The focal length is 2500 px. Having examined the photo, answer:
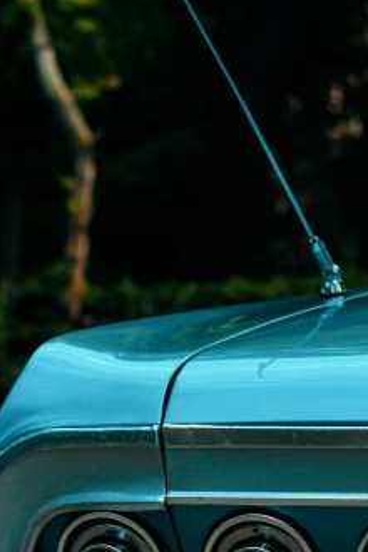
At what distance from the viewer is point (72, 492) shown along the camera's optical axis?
141 inches

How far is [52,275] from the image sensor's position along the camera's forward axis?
1619 cm

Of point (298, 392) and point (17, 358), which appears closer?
point (298, 392)

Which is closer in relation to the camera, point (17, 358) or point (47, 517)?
point (47, 517)

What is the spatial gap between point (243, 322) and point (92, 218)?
23009 mm

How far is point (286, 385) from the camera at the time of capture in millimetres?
3544

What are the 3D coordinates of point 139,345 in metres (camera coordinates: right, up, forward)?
(-0.07, -0.11, 3.92)

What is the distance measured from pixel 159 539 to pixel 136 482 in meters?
0.09

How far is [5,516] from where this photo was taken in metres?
3.63

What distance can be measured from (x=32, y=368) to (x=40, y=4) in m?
13.0

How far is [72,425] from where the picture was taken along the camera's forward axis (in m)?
3.60

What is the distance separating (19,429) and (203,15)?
67.5 ft

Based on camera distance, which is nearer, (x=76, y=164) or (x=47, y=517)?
(x=47, y=517)

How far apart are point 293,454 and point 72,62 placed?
16.5 meters

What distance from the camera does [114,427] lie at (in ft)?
11.7

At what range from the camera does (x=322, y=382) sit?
11.6ft

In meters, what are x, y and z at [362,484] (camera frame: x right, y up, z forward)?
(0.24, -0.29, 3.42)

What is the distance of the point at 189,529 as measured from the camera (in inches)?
139

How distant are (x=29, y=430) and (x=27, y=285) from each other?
39.8 ft

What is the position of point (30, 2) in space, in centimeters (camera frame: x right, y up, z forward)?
(-99, 176, 1630)

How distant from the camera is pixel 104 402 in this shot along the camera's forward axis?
11.9 ft
